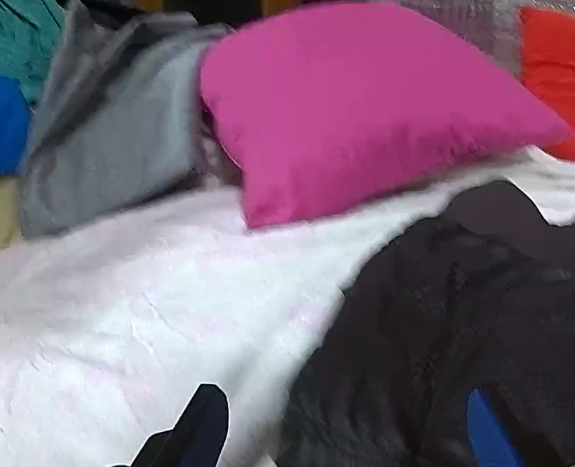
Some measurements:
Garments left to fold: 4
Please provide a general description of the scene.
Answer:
The view shows a pale, fabric-covered surface resembling a bed, with a bright magenta cushion resting towards the back. A dark piece of fabric lies in the right foreground, and grey fabric is visible at the upper left. Parts of a dark gripper appear along the lower edge of the image.
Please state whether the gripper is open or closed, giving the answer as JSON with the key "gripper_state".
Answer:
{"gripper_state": "open"}
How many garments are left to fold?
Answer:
There are 4 garments left to fold.
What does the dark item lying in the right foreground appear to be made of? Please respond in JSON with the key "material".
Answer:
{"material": "fabric"}
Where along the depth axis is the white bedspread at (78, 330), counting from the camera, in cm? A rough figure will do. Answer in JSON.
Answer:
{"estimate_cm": 33}
